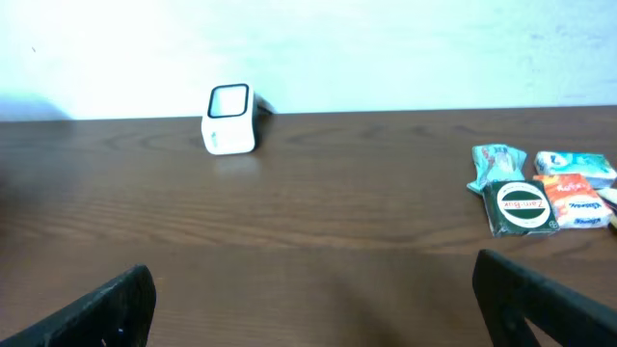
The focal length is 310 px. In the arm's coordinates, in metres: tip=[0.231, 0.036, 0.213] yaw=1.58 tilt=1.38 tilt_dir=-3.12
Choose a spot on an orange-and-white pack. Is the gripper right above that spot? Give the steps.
Orange-and-white pack: pixel (581, 211)
Where the gripper would land: below the picture
Gap right in the picture ≈ 0.296 m
Gap up in the picture ≈ 0.206 m
Picture right, in the arm's axes = (cos(yaw), sin(yaw)) = (cos(1.58), sin(1.58)) = (-0.009, 1.000)
Picture up, in the arm's axes = (-sin(yaw), cos(yaw)) = (-1.000, -0.009)
Move = gap right * picture right + gap up * picture up = 0.296 * (-0.009, 1.000) + 0.206 * (-1.000, -0.009) = (-0.209, 0.294) m
Target = tip + move = (0.231, 0.036) + (-0.209, 0.294) = (0.022, 0.330) m
Distance to move = sqrt((-0.209)^2 + 0.294^2) = 0.361 m
Lined up (within 0.02 m)? 0.361 >= 0.02, so no
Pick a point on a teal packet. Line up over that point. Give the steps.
Teal packet: pixel (497, 158)
Where the gripper would land: below the picture
Gap right in the picture ≈ 0.250 m
Gap up in the picture ≈ 0.308 m
Picture right, in the arm's axes = (cos(yaw), sin(yaw)) = (cos(1.58), sin(1.58)) = (-0.009, 1.000)
Picture up, in the arm's axes = (-sin(yaw), cos(yaw)) = (-1.000, -0.009)
Move = gap right * picture right + gap up * picture up = 0.250 * (-0.009, 1.000) + 0.308 * (-1.000, -0.009) = (-0.310, 0.247) m
Target = tip + move = (0.231, 0.036) + (-0.310, 0.247) = (-0.079, 0.283) m
Distance to move = sqrt((-0.310)^2 + 0.247^2) = 0.396 m
Lined up already (within 0.02 m)? 0.396 >= 0.02, so no
